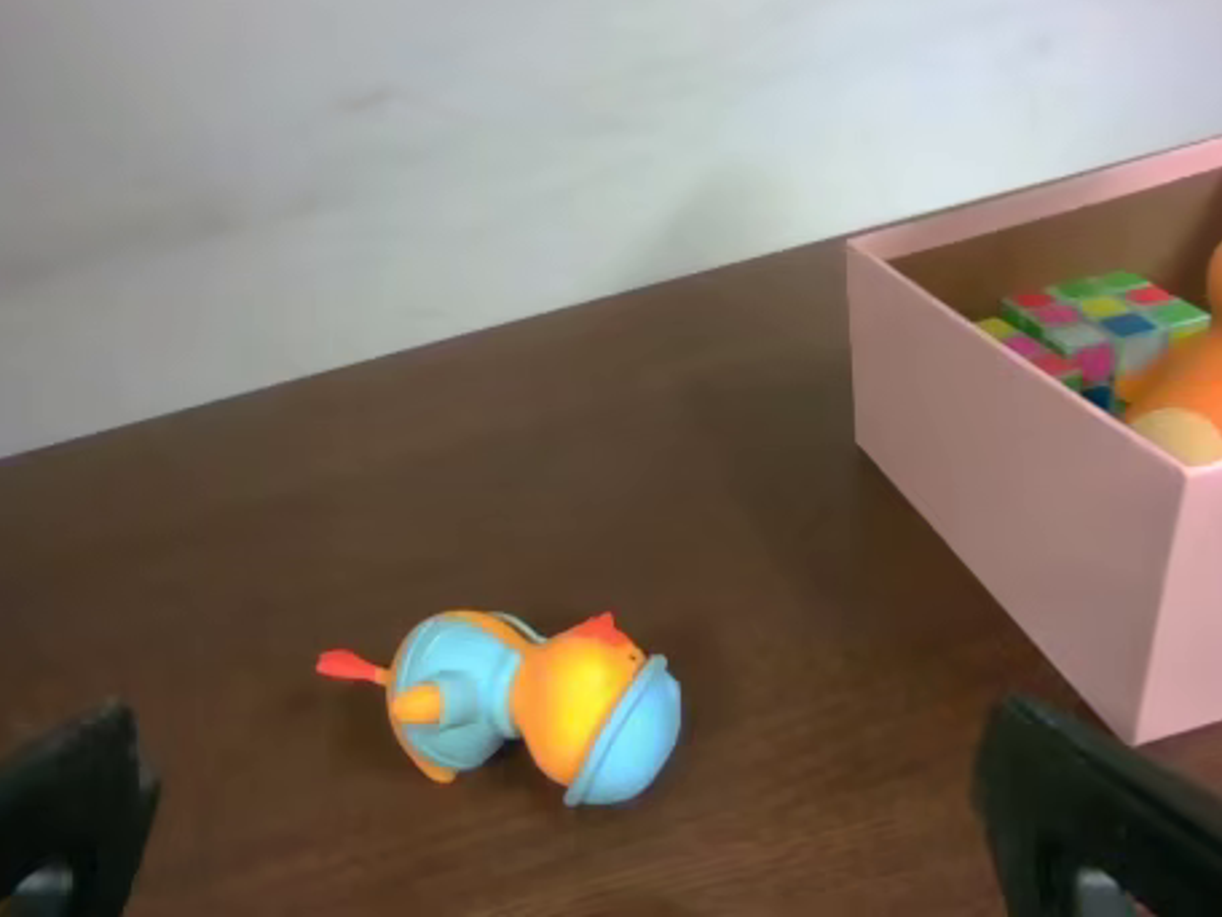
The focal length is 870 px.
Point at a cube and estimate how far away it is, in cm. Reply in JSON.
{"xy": [1078, 341], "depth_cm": 34.1}
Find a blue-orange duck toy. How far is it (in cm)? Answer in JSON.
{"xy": [489, 685], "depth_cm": 27.9}
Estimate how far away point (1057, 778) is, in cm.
8.0
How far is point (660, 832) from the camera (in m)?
0.27
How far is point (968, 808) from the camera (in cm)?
25.8
